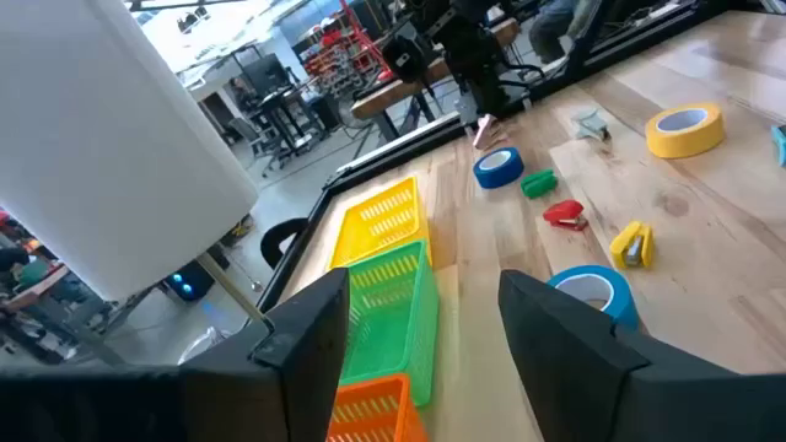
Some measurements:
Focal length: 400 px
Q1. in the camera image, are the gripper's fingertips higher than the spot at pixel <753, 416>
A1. Yes.

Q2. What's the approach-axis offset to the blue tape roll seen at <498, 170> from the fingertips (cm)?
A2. I'd say 39.7 centimeters.

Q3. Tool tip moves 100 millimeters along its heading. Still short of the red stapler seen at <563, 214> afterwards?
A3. Yes

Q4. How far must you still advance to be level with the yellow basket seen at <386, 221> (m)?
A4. About 0.421 meters, forward only.

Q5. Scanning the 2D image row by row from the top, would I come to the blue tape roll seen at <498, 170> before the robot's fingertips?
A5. Yes.

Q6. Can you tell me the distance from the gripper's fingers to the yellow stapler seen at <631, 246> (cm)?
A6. About 25.8 centimeters from the yellow stapler seen at <631, 246>.

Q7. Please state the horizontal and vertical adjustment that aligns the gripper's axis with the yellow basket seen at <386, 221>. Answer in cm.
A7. To line the gripper up with the yellow basket seen at <386, 221> in its own frame, it should move 2.5 centimeters to the left and 12.8 centimeters down.

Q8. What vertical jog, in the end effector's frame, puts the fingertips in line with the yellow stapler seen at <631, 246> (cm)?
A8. The gripper's vertical error to the yellow stapler seen at <631, 246>, expressed in its own frame, is 6.3 centimeters down.

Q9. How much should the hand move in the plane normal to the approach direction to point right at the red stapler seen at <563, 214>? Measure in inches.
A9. To center the red stapler seen at <563, 214> on the tool axis, the gripper moves 5.7 inches to the right and 2.4 inches down.

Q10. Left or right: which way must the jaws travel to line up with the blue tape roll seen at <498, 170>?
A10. The blue tape roll seen at <498, 170>? right.

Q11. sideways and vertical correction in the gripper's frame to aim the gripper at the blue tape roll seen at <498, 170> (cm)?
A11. To line the gripper up with the blue tape roll seen at <498, 170> in its own frame, it should move 11.6 centimeters to the right and 5.0 centimeters down.

